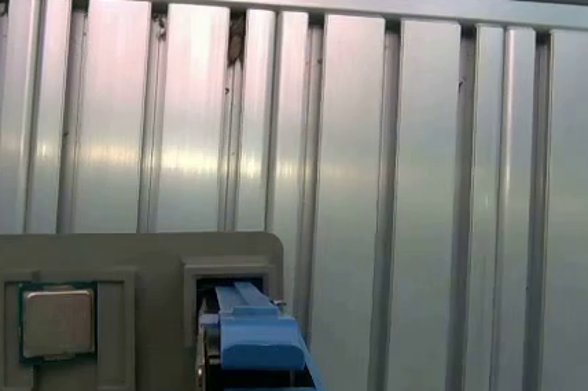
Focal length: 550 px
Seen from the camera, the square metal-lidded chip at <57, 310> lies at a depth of 25.0 centimetres.
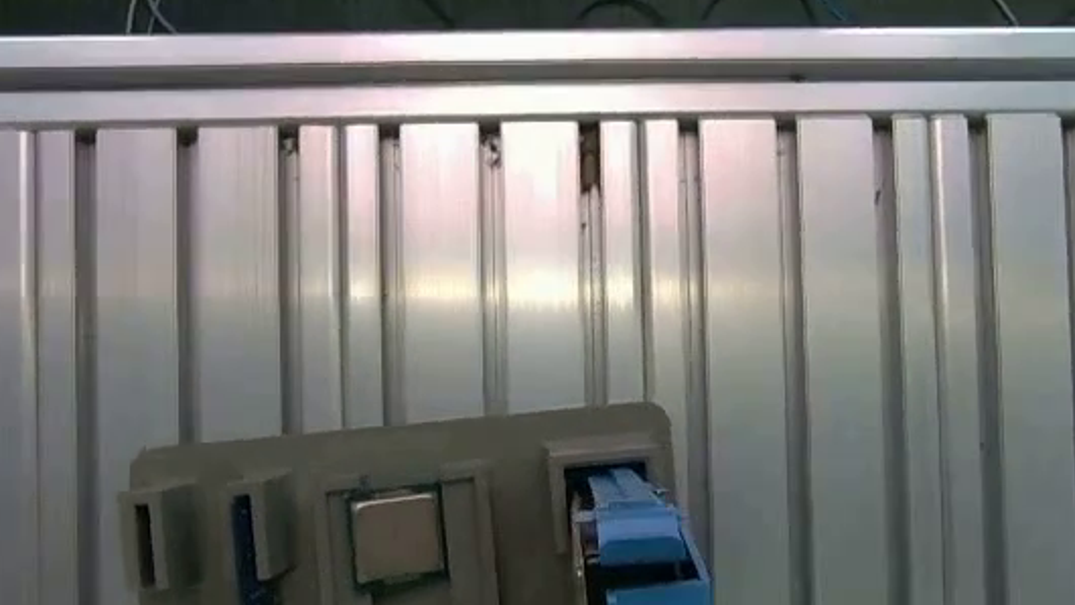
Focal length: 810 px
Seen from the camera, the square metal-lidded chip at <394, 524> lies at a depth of 29.7 centimetres.
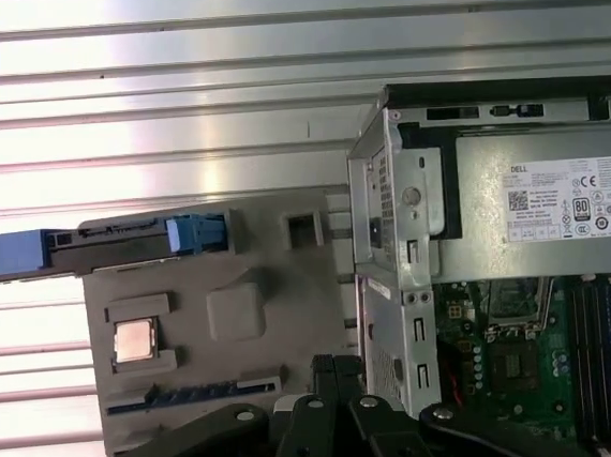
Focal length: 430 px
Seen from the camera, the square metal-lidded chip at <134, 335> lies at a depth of 35.4 centimetres.
